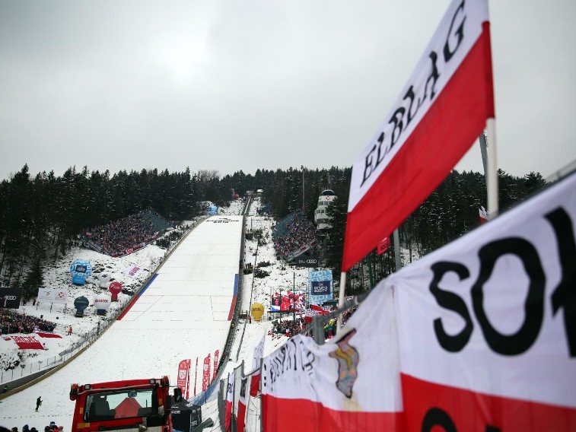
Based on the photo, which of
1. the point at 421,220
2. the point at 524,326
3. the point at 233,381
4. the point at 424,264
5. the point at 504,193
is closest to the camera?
the point at 524,326

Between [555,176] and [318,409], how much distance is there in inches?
121

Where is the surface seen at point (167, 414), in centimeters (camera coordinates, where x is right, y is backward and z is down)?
(-223, -720, 366)

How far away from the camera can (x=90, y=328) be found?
3685 centimetres

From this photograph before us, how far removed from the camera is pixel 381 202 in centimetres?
322

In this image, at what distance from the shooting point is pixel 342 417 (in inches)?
126

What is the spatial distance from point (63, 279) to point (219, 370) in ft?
110

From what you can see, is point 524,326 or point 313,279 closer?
point 524,326

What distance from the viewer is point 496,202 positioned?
2.06m

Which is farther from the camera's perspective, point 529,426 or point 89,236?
point 89,236

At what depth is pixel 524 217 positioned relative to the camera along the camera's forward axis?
155 centimetres

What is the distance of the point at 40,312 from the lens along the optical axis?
37.9 m

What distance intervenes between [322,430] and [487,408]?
7.59 feet

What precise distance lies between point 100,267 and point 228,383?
4995 centimetres

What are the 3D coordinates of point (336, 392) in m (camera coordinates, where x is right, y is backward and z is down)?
(0.42, -3.35, 1.53)

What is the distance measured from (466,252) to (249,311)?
139 feet

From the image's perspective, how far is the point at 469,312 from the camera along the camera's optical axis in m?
1.82

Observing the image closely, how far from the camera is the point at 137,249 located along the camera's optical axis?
66208mm

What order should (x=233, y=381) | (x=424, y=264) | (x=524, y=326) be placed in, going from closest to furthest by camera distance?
(x=524, y=326), (x=424, y=264), (x=233, y=381)

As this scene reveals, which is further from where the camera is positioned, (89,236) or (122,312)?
(89,236)

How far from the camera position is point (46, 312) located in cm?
3849

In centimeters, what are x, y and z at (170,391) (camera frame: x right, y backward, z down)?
(-698, -2329, 1048)

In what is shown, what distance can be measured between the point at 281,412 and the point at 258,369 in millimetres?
2439
